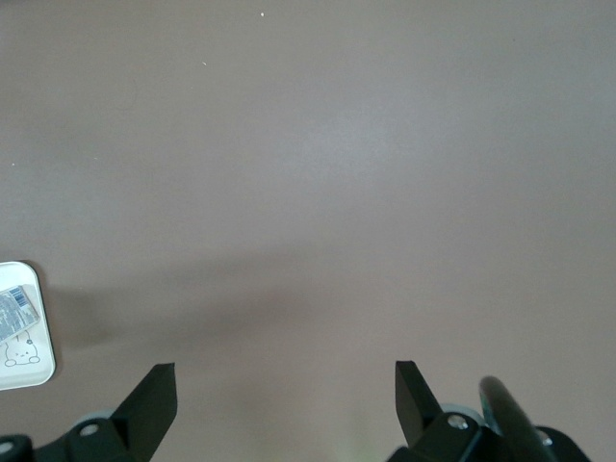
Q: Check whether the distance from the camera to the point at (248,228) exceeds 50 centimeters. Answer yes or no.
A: Yes
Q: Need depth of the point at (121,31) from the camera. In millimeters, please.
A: Along the camera's viewing axis, the point at (121,31) is 595 millimeters out.
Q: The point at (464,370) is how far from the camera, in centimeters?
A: The point at (464,370) has a depth from the camera of 67.1 centimeters.
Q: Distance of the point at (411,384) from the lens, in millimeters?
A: The point at (411,384) sits 128 millimeters from the camera.
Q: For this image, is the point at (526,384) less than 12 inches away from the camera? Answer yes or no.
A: No
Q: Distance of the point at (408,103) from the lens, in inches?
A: The point at (408,103) lies at roughly 24.3 inches from the camera.
